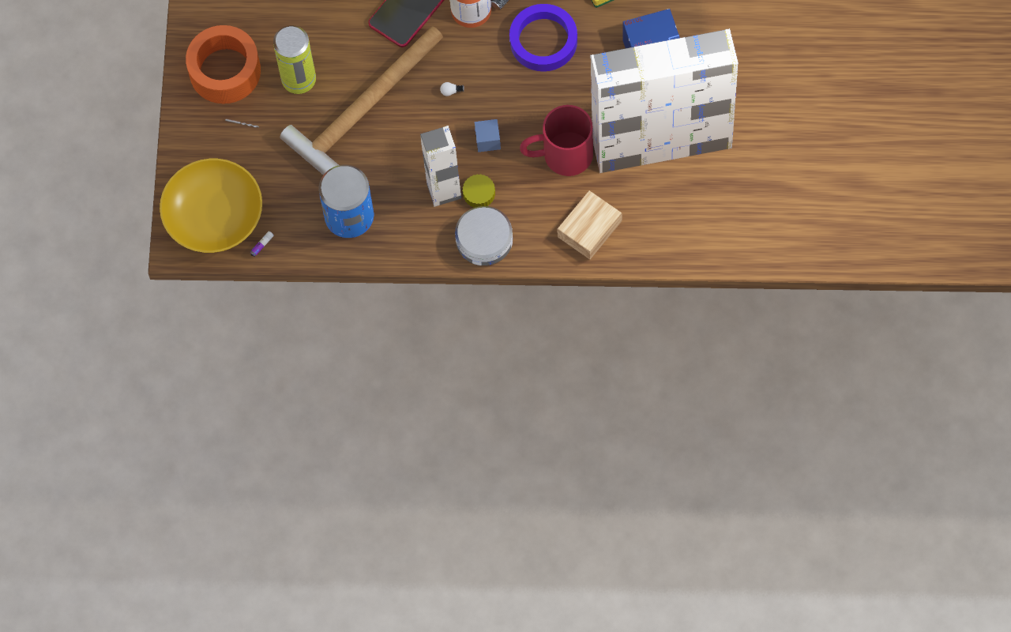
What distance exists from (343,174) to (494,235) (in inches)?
9.48

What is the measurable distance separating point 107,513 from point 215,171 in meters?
0.835

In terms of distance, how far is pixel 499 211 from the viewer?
193.10 inches

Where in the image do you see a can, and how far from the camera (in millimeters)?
(346, 201), 4835 millimeters

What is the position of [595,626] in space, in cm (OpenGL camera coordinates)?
(14.8, -51.2, -544.3)

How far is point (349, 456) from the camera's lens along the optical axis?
18.271 feet

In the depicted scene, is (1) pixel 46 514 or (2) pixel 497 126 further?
(1) pixel 46 514

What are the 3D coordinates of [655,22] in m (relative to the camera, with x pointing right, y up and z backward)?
(0.226, 0.442, -4.976)

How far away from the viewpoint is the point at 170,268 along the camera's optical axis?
4.924 m

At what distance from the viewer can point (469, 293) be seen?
5672 mm

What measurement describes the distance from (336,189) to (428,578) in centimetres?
90.1

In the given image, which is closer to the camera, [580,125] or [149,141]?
[580,125]

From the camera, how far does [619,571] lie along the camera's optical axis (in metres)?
5.477

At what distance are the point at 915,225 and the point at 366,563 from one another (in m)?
1.163

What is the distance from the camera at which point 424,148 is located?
4.788m

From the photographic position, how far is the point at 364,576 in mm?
5489

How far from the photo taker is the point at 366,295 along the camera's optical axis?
567.7cm

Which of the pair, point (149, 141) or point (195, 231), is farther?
point (149, 141)
